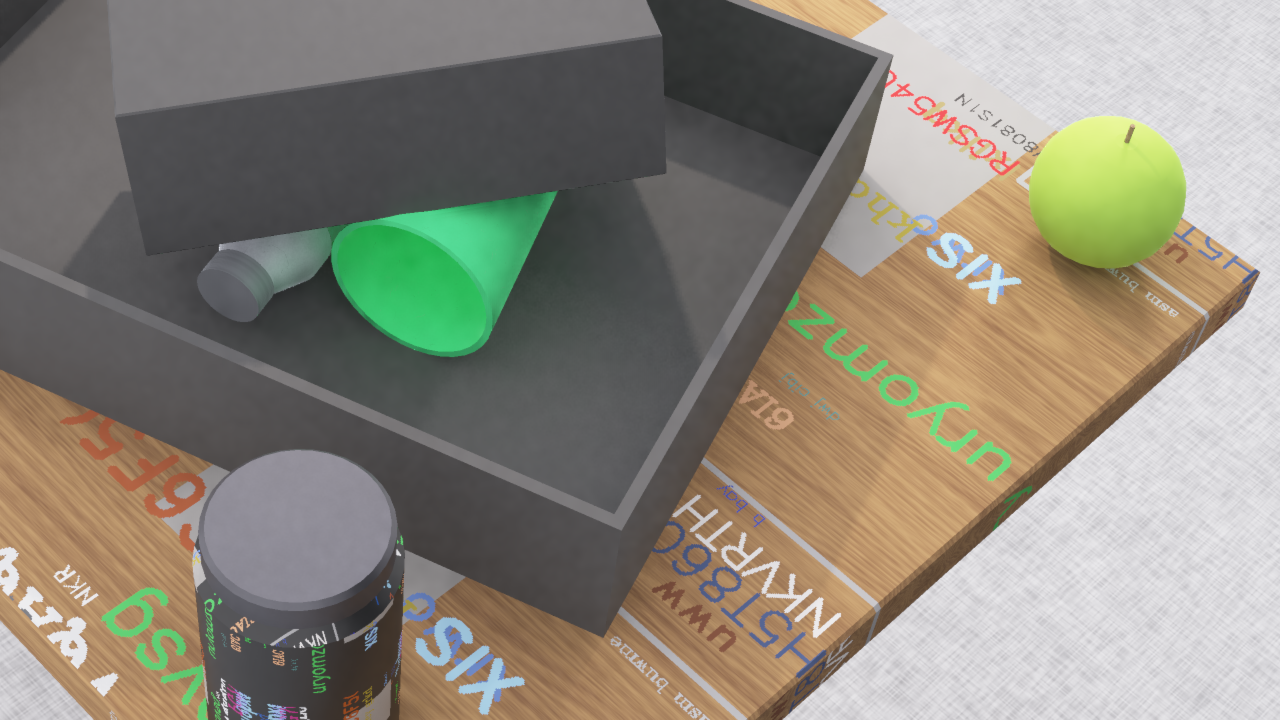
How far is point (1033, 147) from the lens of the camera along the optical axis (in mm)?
1066

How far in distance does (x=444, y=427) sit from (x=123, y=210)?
0.616 feet

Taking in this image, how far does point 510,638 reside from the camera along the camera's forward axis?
0.85m

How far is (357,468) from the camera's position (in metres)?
0.74

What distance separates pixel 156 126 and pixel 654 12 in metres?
0.28

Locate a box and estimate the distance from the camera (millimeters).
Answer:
[374, 108], 853 millimeters

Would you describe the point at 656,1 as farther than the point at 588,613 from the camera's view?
Yes

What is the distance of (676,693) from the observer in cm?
84.7

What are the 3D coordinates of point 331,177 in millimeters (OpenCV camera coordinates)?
(-124, -74, 869)

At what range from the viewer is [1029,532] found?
6.248 feet

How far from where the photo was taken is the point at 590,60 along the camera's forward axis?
0.86 metres

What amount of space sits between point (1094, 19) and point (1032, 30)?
0.08 m

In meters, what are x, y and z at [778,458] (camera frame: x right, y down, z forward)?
(0.060, 0.042, 0.926)

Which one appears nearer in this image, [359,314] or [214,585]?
[214,585]

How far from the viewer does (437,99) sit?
857 millimetres

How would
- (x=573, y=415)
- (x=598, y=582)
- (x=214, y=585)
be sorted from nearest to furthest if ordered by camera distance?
(x=214, y=585) → (x=598, y=582) → (x=573, y=415)

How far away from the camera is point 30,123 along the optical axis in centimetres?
100.2

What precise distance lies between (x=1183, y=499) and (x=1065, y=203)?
3.385ft
